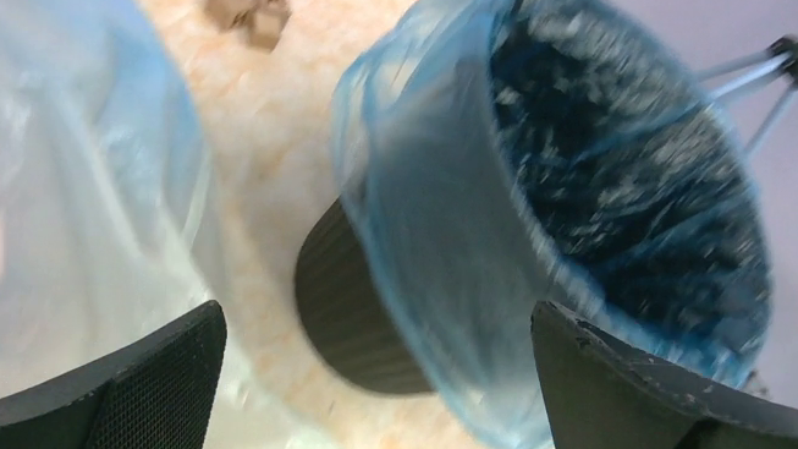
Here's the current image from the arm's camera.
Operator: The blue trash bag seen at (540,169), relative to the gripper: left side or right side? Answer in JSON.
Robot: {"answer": "right"}
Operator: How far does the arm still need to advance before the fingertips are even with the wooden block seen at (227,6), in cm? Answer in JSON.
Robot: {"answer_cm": 40.4}
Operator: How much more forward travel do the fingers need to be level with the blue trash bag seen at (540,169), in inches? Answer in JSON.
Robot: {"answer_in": 8.0}
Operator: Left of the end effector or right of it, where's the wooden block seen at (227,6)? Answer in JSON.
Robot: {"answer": "left"}
